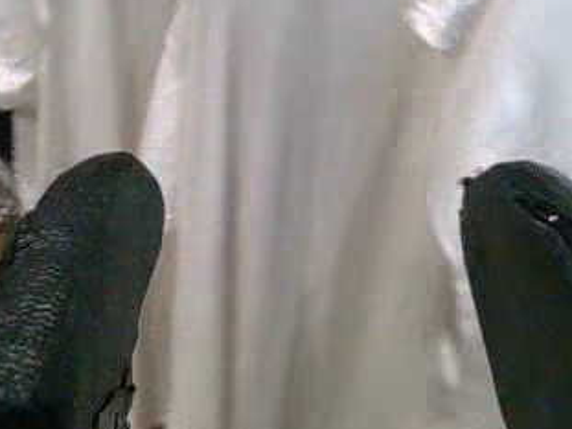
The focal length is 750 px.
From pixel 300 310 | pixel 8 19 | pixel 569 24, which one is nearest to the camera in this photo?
pixel 569 24

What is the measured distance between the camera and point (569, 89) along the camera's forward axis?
37.2 centimetres

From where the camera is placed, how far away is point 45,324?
64 mm

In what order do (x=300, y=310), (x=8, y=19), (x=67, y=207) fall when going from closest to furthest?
(x=67, y=207), (x=8, y=19), (x=300, y=310)

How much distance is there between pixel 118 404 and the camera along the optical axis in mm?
82

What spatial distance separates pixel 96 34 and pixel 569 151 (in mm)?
346

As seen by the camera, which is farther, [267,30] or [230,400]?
[230,400]

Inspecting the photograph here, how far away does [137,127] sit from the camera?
1.942 feet

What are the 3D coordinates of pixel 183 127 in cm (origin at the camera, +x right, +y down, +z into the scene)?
(-7.9, -6.6, 55.9)

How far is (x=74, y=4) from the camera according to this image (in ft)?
1.75

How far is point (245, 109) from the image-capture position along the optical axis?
566 millimetres

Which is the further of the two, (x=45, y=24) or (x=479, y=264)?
(x=45, y=24)

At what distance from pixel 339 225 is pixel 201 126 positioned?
17.5 cm

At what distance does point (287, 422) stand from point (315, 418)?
31 mm

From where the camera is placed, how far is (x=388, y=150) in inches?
25.07

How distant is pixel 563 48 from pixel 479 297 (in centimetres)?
30.7

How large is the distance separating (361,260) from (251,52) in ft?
0.81

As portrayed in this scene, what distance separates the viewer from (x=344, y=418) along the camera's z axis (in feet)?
2.72

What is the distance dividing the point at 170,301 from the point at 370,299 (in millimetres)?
195

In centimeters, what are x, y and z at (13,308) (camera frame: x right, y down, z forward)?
(-2.4, 0.8, 6.5)

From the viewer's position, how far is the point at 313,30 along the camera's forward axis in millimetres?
550

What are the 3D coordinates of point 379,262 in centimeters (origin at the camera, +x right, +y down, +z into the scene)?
(8.8, 4.5, 71.8)
